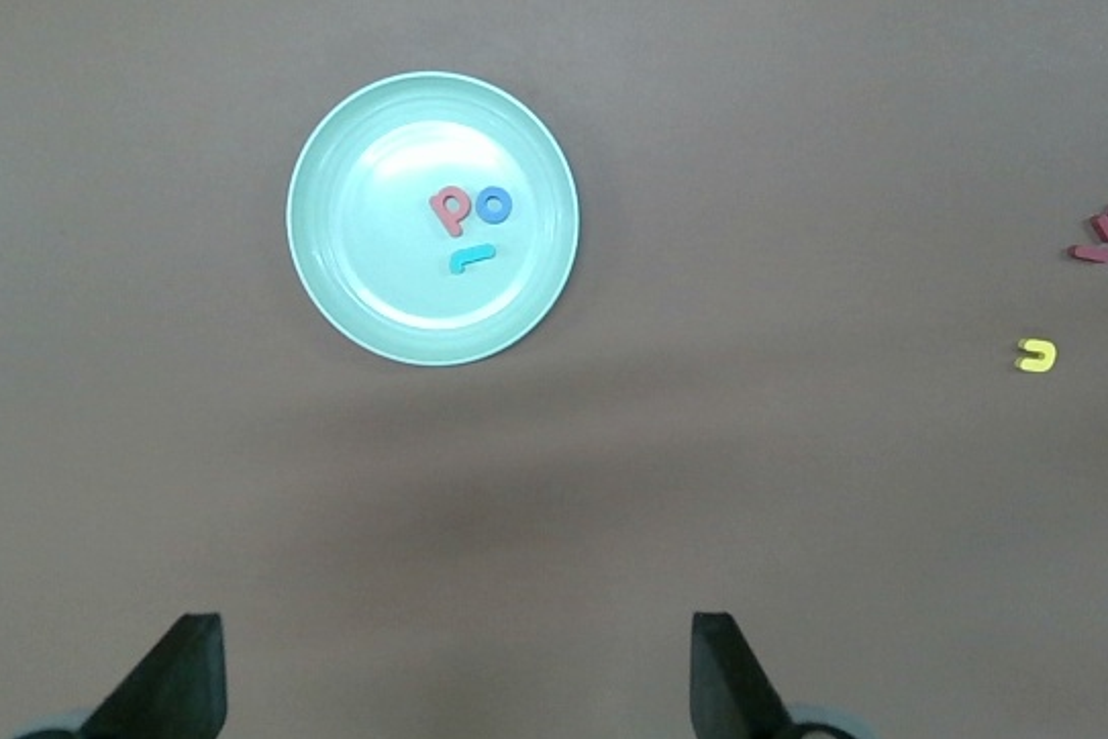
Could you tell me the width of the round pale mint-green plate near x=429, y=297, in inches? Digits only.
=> 7.8
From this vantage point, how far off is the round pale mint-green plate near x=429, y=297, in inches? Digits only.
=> 22.0
